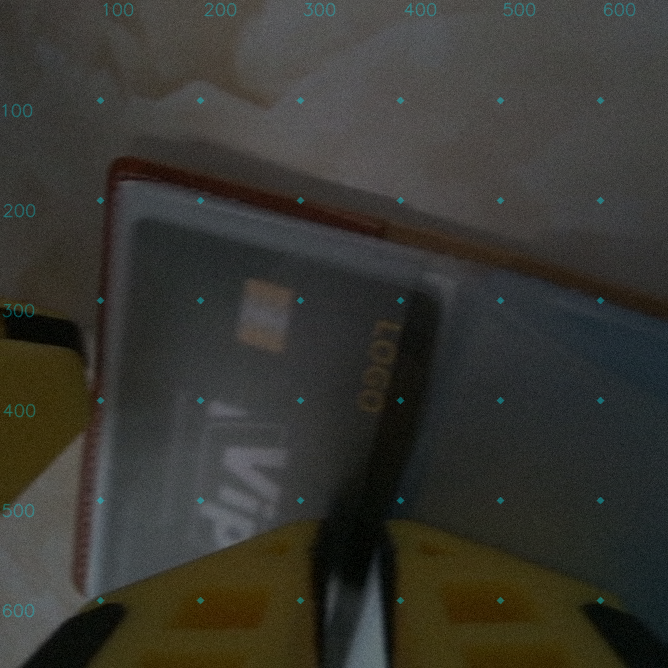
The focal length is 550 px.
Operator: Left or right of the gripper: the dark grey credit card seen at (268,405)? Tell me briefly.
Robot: Left, judging by the image.
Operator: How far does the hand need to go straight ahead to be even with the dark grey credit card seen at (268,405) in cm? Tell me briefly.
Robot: About 1.3 cm, forward only.
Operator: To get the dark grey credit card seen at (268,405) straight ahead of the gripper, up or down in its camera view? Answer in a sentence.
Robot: Go up.
